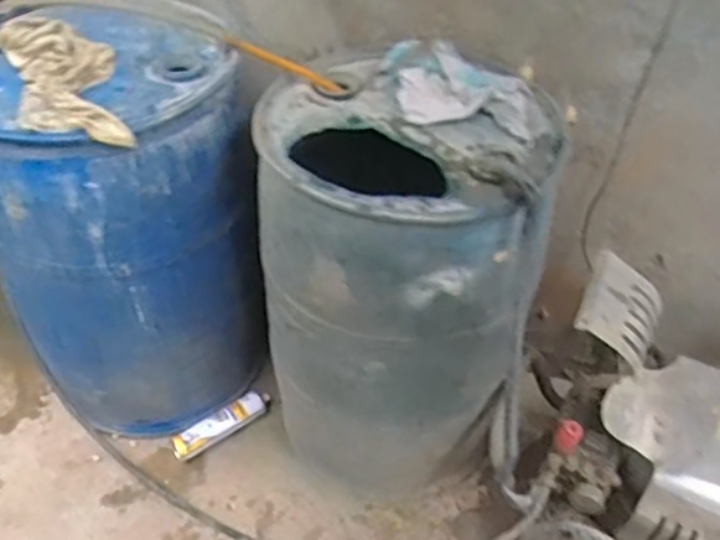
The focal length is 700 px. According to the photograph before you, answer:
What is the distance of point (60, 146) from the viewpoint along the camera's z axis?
115.8 centimetres

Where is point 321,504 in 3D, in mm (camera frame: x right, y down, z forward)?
(-89, 548, 1630)

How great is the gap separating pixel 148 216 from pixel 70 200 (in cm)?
14.2

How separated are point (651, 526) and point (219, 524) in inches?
36.02

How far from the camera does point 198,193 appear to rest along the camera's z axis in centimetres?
134.3

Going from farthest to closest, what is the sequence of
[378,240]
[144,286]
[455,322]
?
[144,286] > [455,322] > [378,240]

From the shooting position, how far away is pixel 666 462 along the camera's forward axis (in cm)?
130.7

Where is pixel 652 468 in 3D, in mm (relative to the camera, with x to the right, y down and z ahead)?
(557, 379, 1327)

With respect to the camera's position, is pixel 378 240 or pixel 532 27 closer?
pixel 378 240

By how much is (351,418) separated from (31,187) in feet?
2.45

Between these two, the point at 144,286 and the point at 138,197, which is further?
the point at 144,286

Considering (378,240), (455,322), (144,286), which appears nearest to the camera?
(378,240)

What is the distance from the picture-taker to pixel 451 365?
136.2cm

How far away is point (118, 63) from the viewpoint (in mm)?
1300

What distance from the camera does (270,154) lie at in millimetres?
1164

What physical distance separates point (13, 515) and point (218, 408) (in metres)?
0.50

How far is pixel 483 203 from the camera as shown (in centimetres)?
109.4

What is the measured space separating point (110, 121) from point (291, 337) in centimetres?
51.4

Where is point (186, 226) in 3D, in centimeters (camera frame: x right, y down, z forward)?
(-34.0, -8.6, 137.2)

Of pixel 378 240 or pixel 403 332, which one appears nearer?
pixel 378 240

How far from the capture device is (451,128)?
4.126ft

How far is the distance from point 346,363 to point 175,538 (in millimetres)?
607

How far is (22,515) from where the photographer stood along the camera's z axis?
5.178 ft
